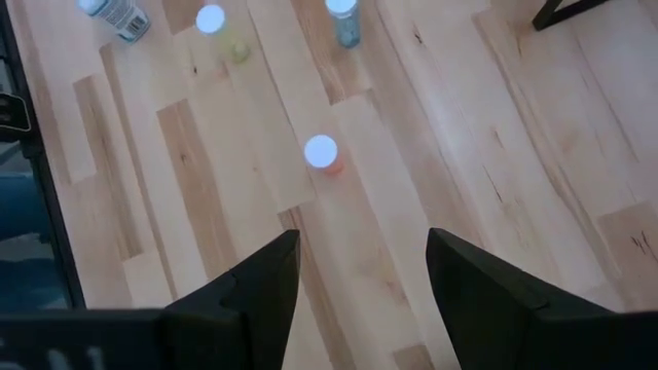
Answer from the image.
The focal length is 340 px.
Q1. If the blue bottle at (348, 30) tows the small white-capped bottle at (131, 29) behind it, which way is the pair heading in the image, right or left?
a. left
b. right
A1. b. right

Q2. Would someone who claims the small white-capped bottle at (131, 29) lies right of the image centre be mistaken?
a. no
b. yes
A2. b. yes

